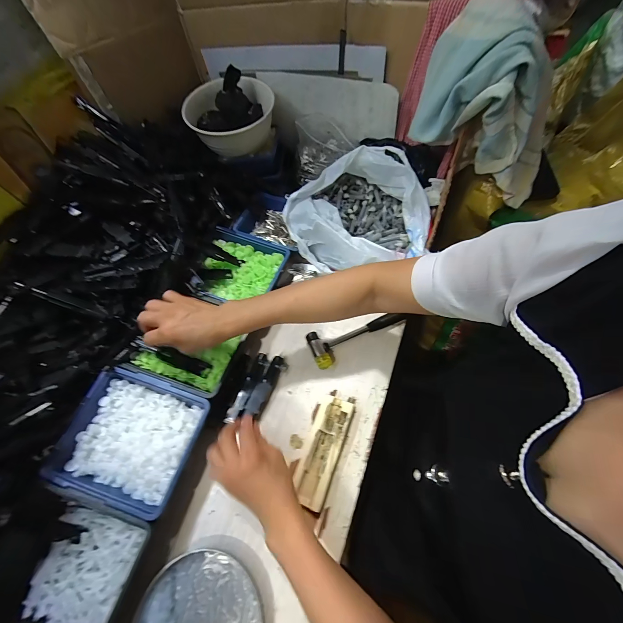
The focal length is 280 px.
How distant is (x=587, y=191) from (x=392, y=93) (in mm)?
379

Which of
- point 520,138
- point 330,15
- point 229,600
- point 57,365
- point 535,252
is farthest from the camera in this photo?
point 330,15

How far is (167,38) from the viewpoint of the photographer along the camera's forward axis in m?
0.518

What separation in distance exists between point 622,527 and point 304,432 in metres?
0.322

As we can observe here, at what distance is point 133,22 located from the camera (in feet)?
1.598

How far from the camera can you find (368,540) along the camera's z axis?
45.5 cm

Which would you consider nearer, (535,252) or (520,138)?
(535,252)

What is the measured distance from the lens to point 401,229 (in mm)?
544

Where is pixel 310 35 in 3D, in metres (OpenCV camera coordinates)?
(-0.002, -0.521, 0.536)

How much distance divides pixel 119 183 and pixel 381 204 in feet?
1.522

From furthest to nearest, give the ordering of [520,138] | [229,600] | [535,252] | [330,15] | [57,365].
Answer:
1. [330,15]
2. [57,365]
3. [520,138]
4. [229,600]
5. [535,252]

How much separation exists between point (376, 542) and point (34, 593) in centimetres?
44.5

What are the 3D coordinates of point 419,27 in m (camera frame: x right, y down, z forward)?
(0.164, -0.431, 0.432)

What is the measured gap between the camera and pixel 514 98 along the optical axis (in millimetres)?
339

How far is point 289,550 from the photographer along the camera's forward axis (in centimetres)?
28.3

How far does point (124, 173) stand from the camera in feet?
1.509

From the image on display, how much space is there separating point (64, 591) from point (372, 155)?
74.2 centimetres

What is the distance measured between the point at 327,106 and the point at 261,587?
751mm

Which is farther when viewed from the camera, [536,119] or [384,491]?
[384,491]

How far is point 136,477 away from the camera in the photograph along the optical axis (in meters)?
0.365

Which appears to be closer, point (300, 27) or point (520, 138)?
point (520, 138)

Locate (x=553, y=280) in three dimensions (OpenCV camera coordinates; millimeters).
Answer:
(169, -22, 198)

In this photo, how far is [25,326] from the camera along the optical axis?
429mm
